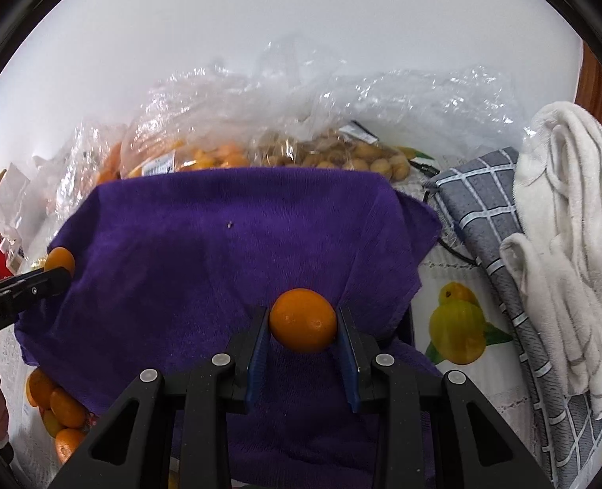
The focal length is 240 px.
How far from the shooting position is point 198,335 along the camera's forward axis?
13.9 centimetres

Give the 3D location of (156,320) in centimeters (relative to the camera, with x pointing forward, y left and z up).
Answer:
(14.5, 10.4, -5.3)

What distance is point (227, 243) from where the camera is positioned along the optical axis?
7.33 inches

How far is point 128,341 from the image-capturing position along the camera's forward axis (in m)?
0.133

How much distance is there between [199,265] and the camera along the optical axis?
173 mm

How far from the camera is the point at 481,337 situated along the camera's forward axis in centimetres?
12.8

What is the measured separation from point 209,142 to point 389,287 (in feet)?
0.760

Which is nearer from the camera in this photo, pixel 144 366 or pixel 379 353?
pixel 379 353

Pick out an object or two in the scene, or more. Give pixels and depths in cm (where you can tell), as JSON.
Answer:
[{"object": "white towel", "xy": [558, 205]}, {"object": "grey checked cloth", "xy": [491, 236], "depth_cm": 14.2}, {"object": "rounder kumquat", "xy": [303, 325], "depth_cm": 10.1}]

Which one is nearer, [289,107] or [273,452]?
[273,452]

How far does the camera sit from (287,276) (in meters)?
0.165

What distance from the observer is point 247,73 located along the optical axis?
0.673 ft

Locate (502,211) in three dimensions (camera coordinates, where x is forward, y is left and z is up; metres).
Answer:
(0.152, -0.170, 0.029)

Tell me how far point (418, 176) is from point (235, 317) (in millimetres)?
220

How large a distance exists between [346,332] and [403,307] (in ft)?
0.132

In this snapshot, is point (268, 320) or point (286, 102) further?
point (286, 102)

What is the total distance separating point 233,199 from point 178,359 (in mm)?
138

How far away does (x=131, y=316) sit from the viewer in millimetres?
145
